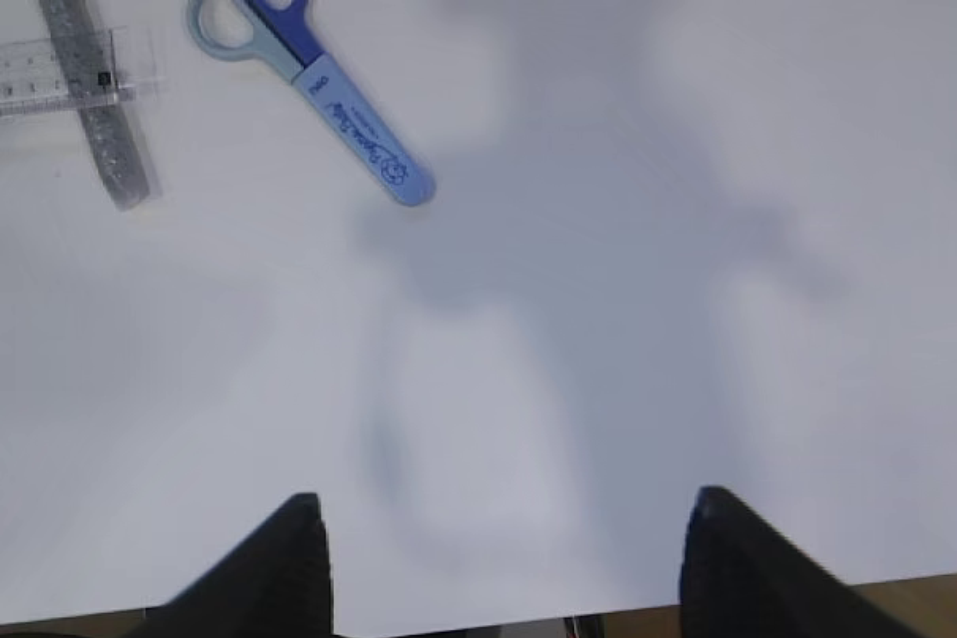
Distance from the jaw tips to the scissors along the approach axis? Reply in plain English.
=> In the pointing direction, the distance still to close between the jaws and the scissors is 23.7 centimeters.
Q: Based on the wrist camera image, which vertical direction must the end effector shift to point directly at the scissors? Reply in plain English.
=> In image space, the end effector points at the scissors after moving up.
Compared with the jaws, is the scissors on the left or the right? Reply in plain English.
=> Relative to the end effector, the scissors falls on the left.
